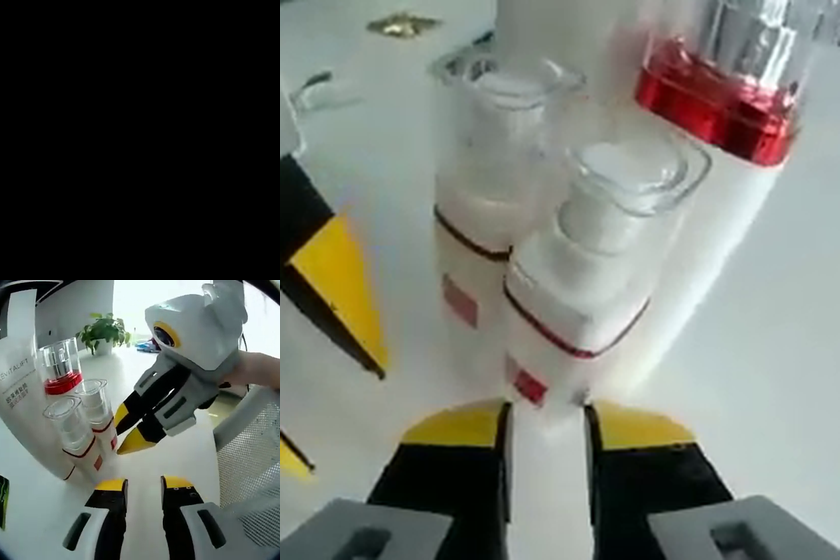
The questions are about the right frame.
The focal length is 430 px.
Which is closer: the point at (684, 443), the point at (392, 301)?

point at (684, 443)

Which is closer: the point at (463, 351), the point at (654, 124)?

point at (654, 124)

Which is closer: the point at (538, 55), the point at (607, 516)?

point at (607, 516)

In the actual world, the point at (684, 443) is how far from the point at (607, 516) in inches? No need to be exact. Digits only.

1

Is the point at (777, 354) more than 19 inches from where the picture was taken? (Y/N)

N

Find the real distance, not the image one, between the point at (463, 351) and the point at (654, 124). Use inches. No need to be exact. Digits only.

4

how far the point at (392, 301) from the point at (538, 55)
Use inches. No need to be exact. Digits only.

5

